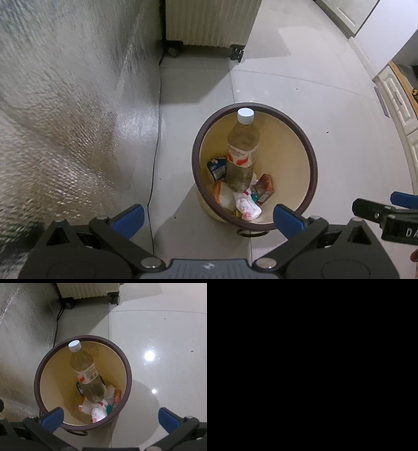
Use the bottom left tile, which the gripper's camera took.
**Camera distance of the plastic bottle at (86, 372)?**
41.8 centimetres.

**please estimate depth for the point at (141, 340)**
68.3 centimetres.

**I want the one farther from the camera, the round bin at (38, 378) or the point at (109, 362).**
The point at (109, 362).

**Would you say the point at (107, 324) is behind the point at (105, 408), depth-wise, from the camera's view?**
Yes.

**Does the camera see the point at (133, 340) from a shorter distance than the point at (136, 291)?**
Yes.

